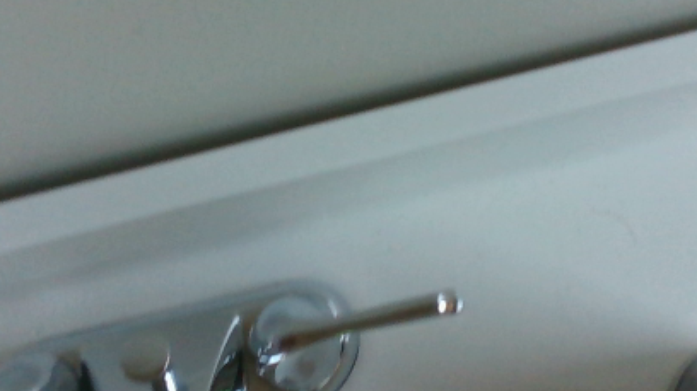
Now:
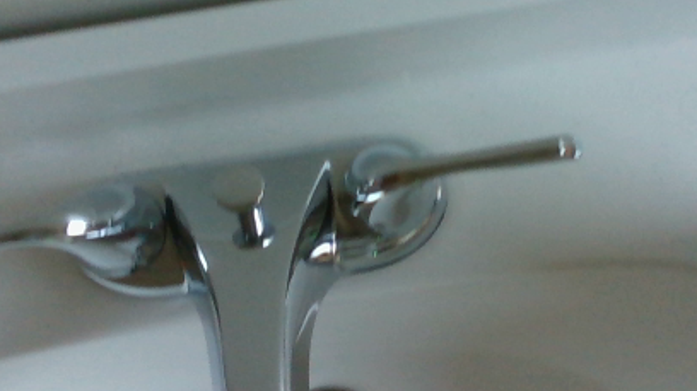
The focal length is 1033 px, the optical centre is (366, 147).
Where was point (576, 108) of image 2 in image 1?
[478, 243]
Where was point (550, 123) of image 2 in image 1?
[454, 256]
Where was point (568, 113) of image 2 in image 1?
[472, 244]
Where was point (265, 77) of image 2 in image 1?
[178, 234]
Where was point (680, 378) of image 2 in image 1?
out of view
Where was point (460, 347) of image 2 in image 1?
out of view
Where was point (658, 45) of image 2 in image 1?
[552, 177]
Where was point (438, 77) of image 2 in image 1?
[344, 222]
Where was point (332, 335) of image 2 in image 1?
out of view
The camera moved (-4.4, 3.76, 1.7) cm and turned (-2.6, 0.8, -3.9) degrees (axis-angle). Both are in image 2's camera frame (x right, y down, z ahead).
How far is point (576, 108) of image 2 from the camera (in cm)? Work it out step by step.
In image 1: (478, 243)
Lens distortion: small
Without the rotation = (478, 243) rotated by (2.6, -0.8, 3.9) degrees = (458, 203)
Disparity in x = 458 - 576 = -118 px
Pixels from centre = 458 - 366 = 92 px
Depth = (focal length * move right - pixels from centre * move ahead) / disparity = (1033 * (-4.4) - 92 * 1.7) / (-118) = (-4545.2 - 156.4) / (-118) = -4701.6 / (-118) = 39.8 cm
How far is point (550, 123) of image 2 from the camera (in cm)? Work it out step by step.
In image 1: (454, 256)
Lens distortion: small
Without the rotation = (454, 256) rotated by (2.6, -0.8, 3.9) degrees = (433, 214)
Disparity in x = 433 - 550 = -117 px
Pixels from centre = 433 - 366 = 67 px
Depth = (focal length * move right - pixels from centre * move ahead) / disparity = (1033 * (-4.4) - 67 * 1.7) / (-117) = (-4545.2 - 113.9) / (-117) = -4659.1 / (-117) = 39.8 cm
